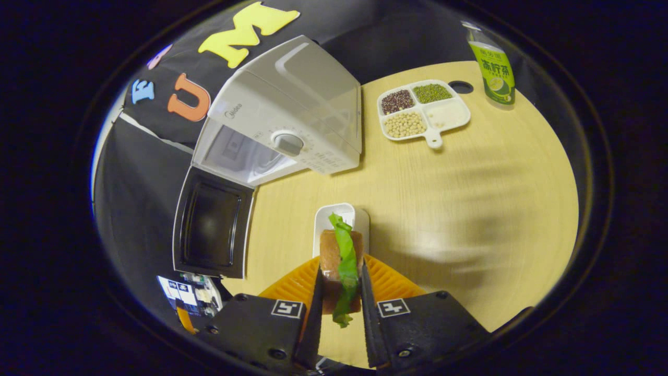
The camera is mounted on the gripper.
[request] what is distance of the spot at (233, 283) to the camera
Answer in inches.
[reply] I'd estimate 20.5 in.
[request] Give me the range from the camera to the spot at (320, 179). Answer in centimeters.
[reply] Depth: 34.6 cm.
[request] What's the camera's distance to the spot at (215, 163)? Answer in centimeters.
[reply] It's roughly 40.3 cm from the lens.
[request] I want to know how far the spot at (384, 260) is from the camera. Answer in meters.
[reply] Looks like 0.214 m.
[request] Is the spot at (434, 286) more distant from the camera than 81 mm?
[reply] Yes.
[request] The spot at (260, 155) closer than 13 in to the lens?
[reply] No.
